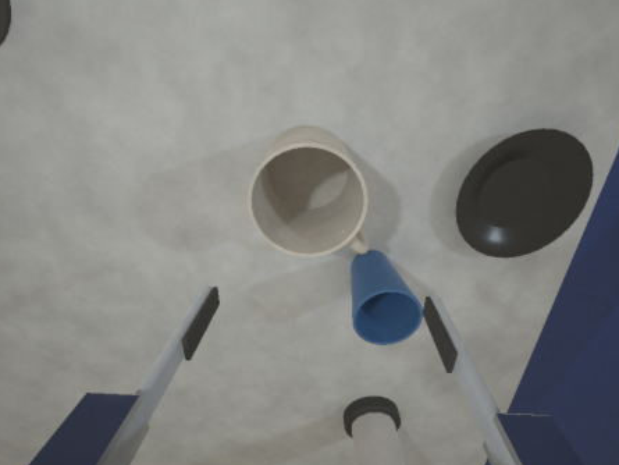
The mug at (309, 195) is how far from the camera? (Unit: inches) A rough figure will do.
approx. 13 in

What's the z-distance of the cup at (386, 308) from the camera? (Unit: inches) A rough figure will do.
approx. 14 in

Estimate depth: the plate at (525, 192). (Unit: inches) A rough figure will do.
approx. 13 in

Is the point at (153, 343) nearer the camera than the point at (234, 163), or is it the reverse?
the point at (234, 163)

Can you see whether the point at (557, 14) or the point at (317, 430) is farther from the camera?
the point at (317, 430)

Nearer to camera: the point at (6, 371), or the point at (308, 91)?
the point at (308, 91)

